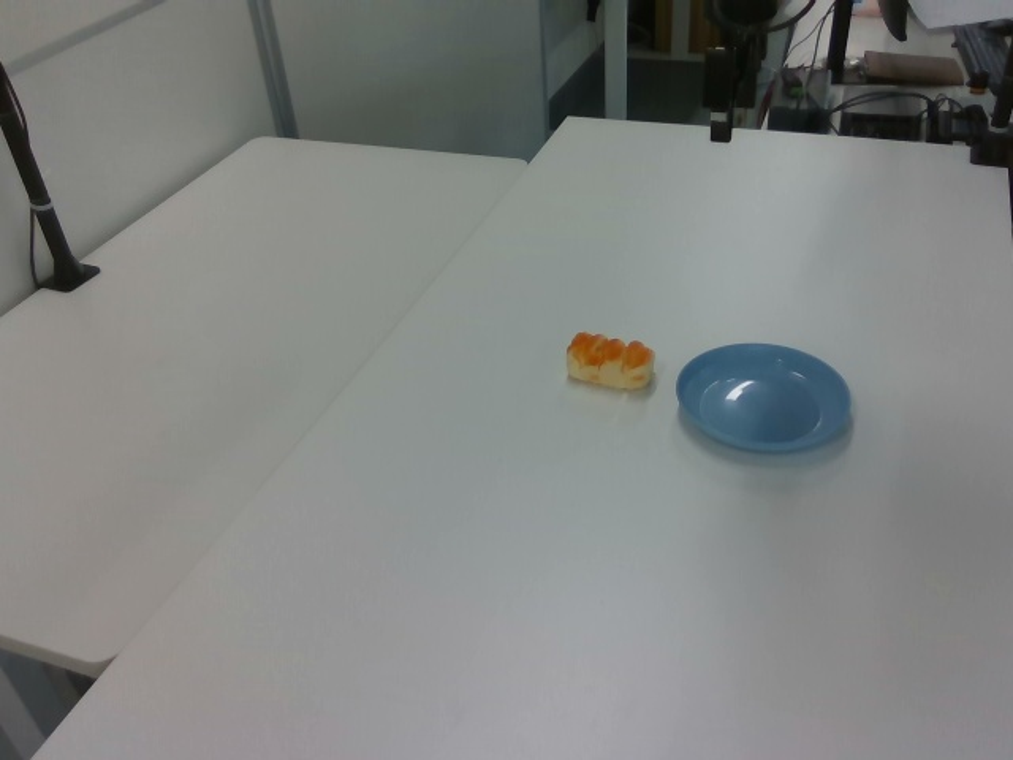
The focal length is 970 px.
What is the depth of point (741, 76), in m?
0.974
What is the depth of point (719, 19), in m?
0.953
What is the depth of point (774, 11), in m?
0.954
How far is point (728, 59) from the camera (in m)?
0.939
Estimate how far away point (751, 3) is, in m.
0.934
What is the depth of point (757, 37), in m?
0.991
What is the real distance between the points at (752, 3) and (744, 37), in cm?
4.1
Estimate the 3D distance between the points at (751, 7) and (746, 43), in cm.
4.5
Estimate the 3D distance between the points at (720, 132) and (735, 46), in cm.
8.6
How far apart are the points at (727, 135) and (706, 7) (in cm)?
12.8
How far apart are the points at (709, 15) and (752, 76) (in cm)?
11.8
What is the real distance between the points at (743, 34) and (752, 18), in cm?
2.2
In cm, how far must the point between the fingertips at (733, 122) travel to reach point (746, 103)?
4.3
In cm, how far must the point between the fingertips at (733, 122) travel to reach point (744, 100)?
4.4
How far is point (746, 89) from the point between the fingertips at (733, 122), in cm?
4.8
